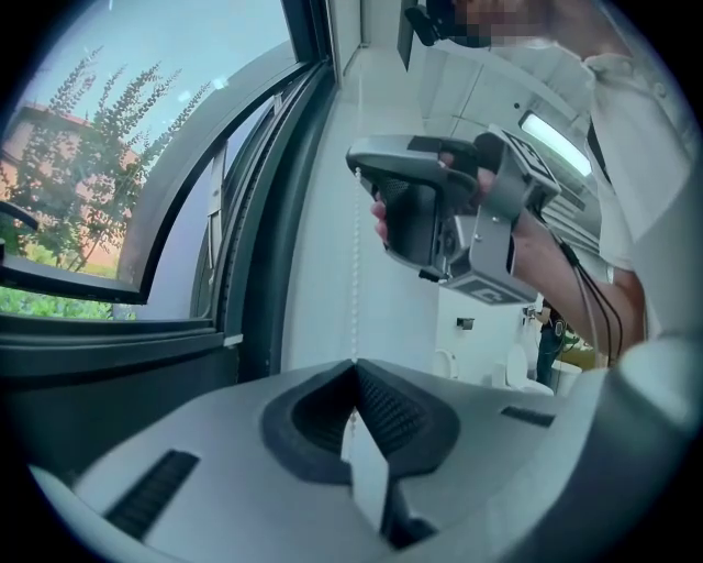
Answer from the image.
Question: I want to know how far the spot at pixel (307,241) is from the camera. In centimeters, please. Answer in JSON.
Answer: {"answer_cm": 25.7}

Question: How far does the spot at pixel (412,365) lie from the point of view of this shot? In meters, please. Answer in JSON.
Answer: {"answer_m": 0.215}

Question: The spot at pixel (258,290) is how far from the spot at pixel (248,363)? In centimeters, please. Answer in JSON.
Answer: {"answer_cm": 10.4}

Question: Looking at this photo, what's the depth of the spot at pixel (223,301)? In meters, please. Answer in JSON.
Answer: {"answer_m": 0.167}

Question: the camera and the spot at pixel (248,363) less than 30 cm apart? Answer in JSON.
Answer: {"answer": true}

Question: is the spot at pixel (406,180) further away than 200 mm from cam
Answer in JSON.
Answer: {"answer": false}

